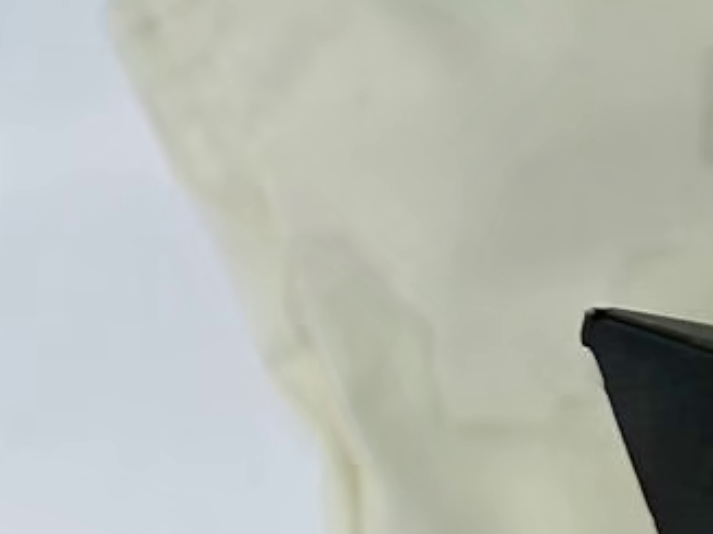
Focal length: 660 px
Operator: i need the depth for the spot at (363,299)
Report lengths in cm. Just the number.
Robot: 17.7
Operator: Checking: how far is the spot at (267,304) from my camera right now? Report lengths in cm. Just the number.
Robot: 19.1
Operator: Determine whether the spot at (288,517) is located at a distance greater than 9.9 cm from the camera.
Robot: Yes.
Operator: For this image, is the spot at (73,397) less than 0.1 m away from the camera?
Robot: No.
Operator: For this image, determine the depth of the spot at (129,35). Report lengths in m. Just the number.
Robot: 0.256
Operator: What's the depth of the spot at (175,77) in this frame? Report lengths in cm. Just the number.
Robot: 23.7
